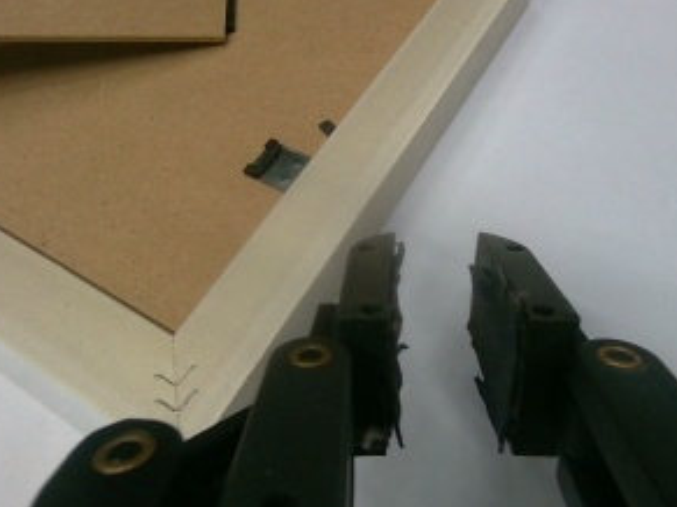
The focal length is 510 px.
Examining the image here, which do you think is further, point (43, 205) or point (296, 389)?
point (43, 205)

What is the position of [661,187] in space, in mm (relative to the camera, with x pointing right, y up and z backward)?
(99, 20, -146)

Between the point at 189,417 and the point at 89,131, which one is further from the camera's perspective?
the point at 89,131

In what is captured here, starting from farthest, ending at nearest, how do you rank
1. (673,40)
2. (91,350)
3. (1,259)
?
(673,40)
(1,259)
(91,350)

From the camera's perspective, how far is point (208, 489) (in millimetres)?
63

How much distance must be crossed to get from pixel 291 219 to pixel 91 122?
9.0cm

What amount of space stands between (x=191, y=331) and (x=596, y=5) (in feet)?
0.624

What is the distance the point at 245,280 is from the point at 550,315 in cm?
8.1

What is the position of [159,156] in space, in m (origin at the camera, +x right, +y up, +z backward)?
(-0.057, 0.031, -0.168)

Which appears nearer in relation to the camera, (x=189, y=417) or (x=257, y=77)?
(x=189, y=417)

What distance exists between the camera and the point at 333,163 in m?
0.147

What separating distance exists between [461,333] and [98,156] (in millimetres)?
129

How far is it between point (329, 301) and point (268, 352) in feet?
0.072

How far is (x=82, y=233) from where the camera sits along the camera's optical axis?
0.515 ft

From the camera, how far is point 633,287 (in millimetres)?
132

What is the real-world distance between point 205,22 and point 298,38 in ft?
0.115

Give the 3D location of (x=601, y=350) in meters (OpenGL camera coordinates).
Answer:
(0.038, -0.014, -0.069)

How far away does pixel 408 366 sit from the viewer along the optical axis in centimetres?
13.2

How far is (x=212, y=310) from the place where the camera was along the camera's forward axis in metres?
0.130

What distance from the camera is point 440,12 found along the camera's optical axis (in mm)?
172

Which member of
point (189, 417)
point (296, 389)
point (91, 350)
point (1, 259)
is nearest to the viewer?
point (296, 389)

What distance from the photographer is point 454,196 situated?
0.512 ft

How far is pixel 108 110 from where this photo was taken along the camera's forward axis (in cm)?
18.3
